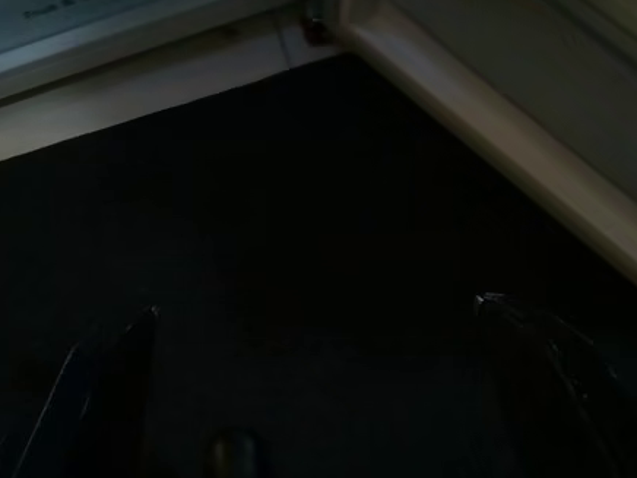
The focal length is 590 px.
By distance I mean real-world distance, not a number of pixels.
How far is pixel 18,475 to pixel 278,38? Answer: 68.0 cm
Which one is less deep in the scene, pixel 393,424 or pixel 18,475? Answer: pixel 18,475
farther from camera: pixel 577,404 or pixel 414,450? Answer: pixel 414,450
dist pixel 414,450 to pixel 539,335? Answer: 57.0 cm
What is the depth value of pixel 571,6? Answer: 34.3 cm
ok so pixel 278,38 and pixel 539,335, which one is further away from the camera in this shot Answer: pixel 278,38
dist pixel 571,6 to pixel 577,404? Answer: 32.7 cm
